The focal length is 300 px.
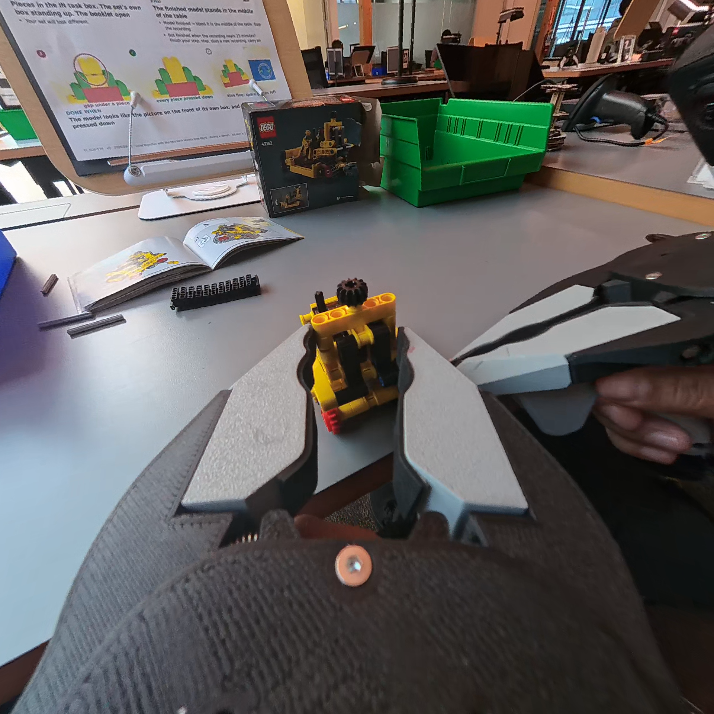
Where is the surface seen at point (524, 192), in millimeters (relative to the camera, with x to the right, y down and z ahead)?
(258, -254, 462)

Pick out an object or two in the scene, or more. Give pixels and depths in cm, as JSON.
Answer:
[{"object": "instruction board", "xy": [147, 77], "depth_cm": 36.1}, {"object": "black gear", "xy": [350, 290], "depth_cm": 12.1}, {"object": "open instruction booklet", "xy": [174, 255], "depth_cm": 31.6}, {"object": "green bin", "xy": [463, 150], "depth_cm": 56.5}]

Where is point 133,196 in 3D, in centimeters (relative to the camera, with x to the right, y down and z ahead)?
(-40.9, -29.4, 54.8)

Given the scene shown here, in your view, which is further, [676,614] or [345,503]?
[676,614]

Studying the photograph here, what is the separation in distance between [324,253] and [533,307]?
233 millimetres

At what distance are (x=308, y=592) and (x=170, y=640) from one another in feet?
0.06

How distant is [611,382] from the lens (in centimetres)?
13.1

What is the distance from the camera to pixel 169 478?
68 mm

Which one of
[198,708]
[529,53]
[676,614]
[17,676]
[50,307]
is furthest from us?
[529,53]

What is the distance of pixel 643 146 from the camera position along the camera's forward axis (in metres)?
0.53

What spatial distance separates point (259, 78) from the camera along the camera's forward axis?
0.41 metres

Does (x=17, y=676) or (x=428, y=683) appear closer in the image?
(x=428, y=683)

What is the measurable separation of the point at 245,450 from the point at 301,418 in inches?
0.64

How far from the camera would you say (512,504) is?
63 millimetres

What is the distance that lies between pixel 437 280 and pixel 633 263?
0.15m

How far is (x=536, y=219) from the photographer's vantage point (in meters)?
0.38

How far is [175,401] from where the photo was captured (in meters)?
0.19

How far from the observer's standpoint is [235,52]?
15.57 inches
